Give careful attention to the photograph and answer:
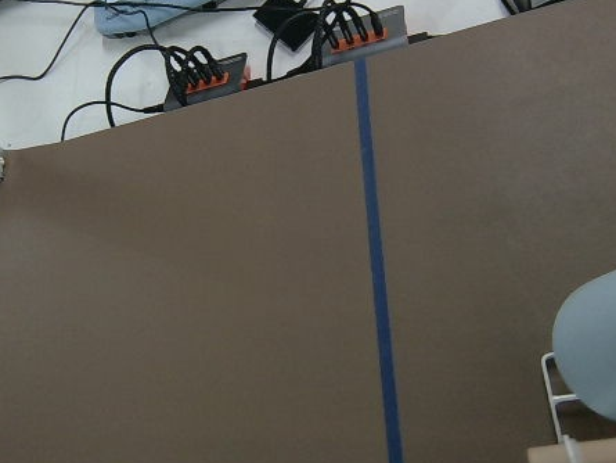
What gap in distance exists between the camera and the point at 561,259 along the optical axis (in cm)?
42.2

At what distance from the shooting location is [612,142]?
17.07 inches

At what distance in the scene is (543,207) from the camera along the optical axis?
0.437 meters

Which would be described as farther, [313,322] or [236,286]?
[236,286]

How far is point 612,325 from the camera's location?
0.260m

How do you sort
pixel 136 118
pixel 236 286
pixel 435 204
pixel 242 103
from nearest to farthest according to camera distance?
1. pixel 435 204
2. pixel 236 286
3. pixel 242 103
4. pixel 136 118

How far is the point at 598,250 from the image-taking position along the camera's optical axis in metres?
0.416

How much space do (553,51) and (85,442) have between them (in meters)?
0.469

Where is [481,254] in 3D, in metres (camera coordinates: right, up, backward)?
(0.119, -0.016, -0.442)

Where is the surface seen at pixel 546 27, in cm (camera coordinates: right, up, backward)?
(17.6, 15.1, -47.6)

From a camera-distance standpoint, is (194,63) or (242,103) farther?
(194,63)

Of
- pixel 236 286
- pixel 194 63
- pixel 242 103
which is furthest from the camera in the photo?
pixel 194 63

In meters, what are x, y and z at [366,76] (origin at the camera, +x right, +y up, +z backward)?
(0.047, 0.125, -0.521)

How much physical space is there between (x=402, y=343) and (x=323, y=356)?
59 mm

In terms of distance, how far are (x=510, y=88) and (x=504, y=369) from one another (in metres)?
0.204

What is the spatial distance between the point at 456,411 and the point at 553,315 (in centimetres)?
8.8

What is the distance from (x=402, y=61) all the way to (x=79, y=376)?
0.371 m

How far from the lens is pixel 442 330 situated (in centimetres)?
43.6

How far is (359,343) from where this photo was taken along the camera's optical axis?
1.491 feet

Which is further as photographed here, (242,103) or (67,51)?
(67,51)

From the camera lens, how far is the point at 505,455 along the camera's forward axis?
0.397 m

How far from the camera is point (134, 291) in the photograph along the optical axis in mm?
541

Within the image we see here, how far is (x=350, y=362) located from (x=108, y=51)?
0.545 metres
